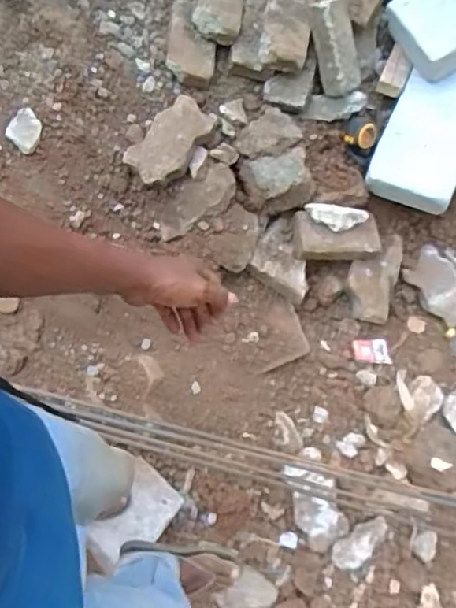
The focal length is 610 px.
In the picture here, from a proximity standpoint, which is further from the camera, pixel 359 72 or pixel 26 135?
pixel 359 72

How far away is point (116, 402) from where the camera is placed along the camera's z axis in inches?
54.54

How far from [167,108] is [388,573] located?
3.935ft

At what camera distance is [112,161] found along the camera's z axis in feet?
4.478

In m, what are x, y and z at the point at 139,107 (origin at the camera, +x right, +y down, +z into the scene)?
(-0.211, -0.469, 1.404)

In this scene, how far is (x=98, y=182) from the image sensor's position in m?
1.369

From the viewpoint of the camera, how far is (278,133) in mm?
1393

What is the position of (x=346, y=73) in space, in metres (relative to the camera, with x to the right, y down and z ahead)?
(0.285, -0.558, 1.419)

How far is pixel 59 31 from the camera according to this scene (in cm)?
133.0

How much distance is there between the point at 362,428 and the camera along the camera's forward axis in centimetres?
156.9

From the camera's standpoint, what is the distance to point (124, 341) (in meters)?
1.427

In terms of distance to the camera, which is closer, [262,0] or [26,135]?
[26,135]

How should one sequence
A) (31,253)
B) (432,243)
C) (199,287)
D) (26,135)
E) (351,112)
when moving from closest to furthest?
1. (31,253)
2. (199,287)
3. (26,135)
4. (351,112)
5. (432,243)

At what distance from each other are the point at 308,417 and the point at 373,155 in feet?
2.209

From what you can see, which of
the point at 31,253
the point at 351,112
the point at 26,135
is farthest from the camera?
the point at 351,112

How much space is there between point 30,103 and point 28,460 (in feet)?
3.497

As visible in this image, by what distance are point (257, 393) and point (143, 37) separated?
0.901 m

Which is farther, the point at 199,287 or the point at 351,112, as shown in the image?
the point at 351,112

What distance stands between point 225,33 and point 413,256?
752mm

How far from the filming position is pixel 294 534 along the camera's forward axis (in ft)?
4.892

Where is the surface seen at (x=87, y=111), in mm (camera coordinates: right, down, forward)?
(-325, -447, 1369)

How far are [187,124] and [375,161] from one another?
1.515 ft

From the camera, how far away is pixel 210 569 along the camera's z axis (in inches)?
46.98
